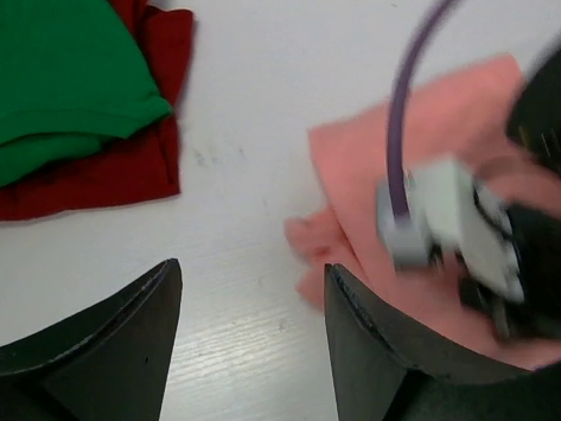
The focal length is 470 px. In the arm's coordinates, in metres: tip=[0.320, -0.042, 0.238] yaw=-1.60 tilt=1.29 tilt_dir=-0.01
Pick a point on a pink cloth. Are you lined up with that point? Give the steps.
Pink cloth: pixel (458, 112)
Going straight down, the gripper lands at: (286, 356)
Offset right in the picture ≈ 0.155 m
Offset up in the picture ≈ 0.209 m
Picture right, in the arm's axes = (cos(yaw), sin(yaw)) = (cos(-1.60), sin(-1.60)) = (-0.029, -1.000)
Picture up, in the arm's axes = (-sin(yaw), cos(yaw)) = (1.000, -0.029)
Move = offset right × picture right + offset up × picture up = 0.155 × (-0.029, -1.000) + 0.209 × (1.000, -0.029) = (0.205, -0.161) m
Goal = tip + move = (0.320, -0.042) + (0.205, -0.161) = (0.525, -0.203) m
Length of the move = √(0.205² + (-0.161)²) = 0.261 m
Lined up (within 0.02 m)? 0.261 ≥ 0.02, so no
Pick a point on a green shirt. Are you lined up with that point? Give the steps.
Green shirt: pixel (24, 72)
Going straight down, the gripper lands at: (286, 356)
Offset right in the picture ≈ -0.222 m
Offset up in the picture ≈ 0.225 m
Picture right, in the arm's axes = (cos(yaw), sin(yaw)) = (cos(-1.60), sin(-1.60)) = (-0.029, -1.000)
Picture up, in the arm's axes = (-sin(yaw), cos(yaw)) = (1.000, -0.029)
Move = offset right × picture right + offset up × picture up = -0.222 × (-0.029, -1.000) + 0.225 × (1.000, -0.029) = (0.231, 0.215) m
Goal = tip + move = (0.320, -0.042) + (0.231, 0.215) = (0.551, 0.173) m
Length of the move = √(0.231² + 0.215²) = 0.316 m
Lined up (within 0.02 m)? 0.316 ≥ 0.02, so no
